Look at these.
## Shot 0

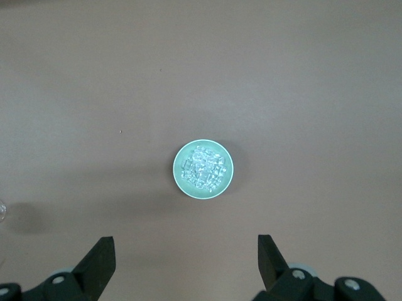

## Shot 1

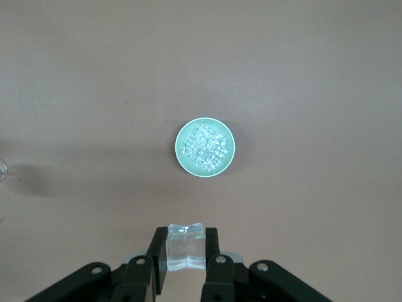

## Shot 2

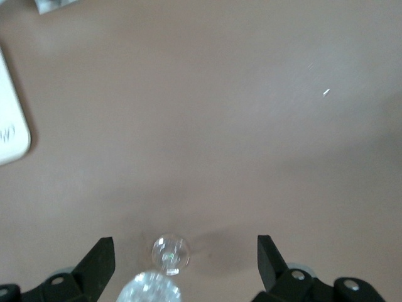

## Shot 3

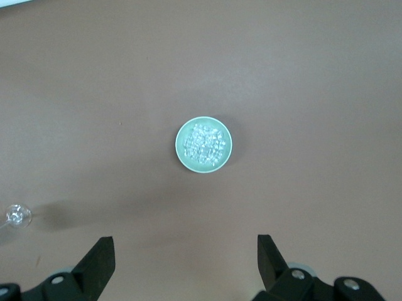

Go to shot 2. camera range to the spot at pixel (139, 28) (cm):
41
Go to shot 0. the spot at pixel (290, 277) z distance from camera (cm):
10
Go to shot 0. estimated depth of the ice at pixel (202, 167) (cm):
57
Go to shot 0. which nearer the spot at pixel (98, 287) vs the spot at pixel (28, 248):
spot at pixel (98, 287)
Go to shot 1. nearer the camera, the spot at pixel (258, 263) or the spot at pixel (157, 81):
spot at pixel (258, 263)
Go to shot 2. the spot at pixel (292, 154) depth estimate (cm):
41
